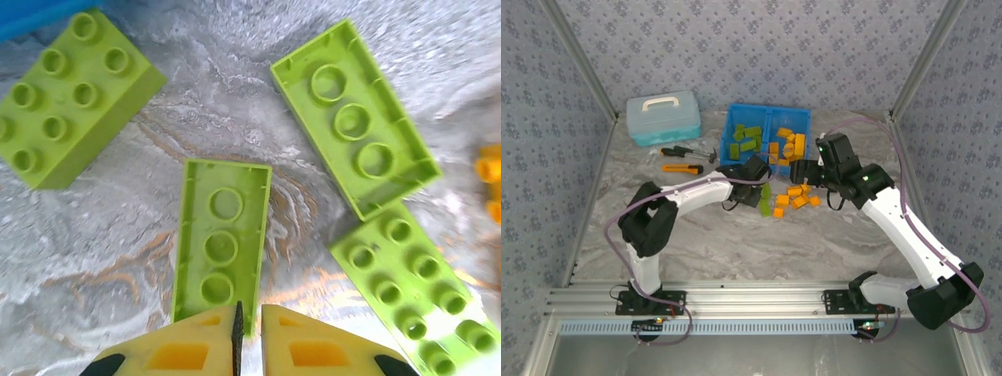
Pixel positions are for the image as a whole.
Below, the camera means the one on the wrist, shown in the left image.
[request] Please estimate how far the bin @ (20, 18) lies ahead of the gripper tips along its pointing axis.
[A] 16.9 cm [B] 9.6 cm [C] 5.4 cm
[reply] C
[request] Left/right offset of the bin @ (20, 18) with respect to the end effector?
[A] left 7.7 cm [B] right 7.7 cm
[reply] A
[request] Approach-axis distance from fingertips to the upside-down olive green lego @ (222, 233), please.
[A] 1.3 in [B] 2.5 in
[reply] A
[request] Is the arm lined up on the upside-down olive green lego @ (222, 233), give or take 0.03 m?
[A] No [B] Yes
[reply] B
